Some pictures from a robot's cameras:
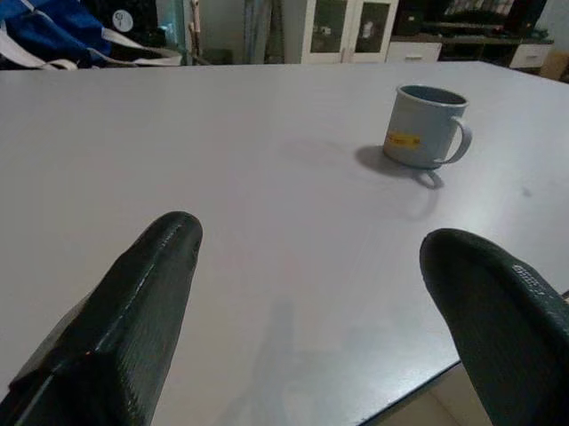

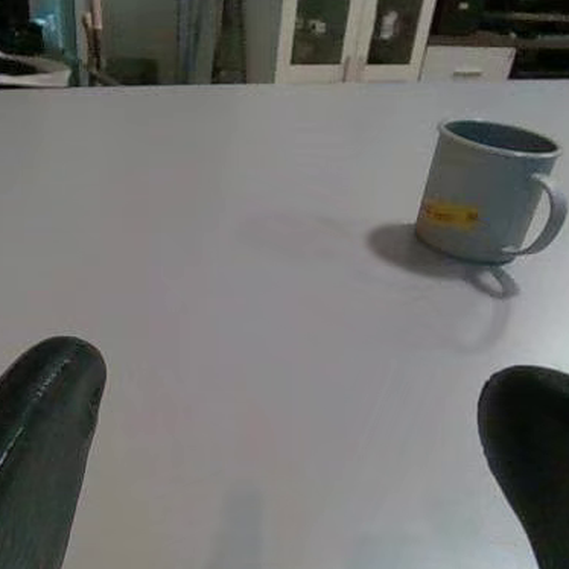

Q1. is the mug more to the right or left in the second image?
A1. Right

